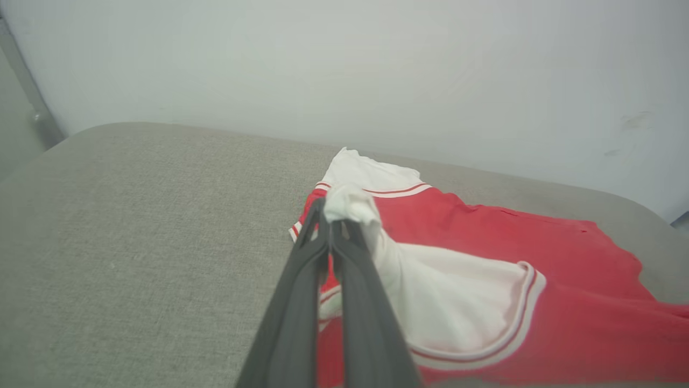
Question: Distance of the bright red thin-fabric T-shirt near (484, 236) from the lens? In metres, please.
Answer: 0.328 m

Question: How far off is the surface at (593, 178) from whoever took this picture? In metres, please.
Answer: 0.722 m

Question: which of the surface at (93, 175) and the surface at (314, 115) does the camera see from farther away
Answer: The surface at (314, 115)

